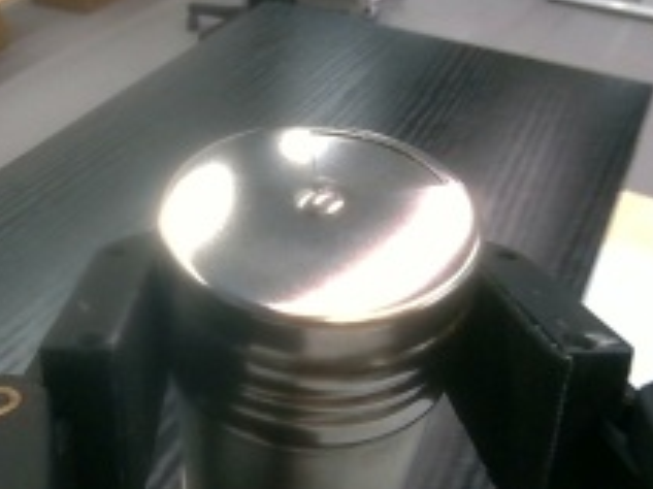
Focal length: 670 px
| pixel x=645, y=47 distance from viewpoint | 248.4 centimeters |
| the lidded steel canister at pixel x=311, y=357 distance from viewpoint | 6.5 centimeters |
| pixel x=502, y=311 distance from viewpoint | 8.4 centimeters |
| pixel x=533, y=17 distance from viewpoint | 264.5 centimeters |
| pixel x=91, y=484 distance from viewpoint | 7.1 centimeters |
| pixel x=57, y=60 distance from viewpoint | 225.1 centimeters |
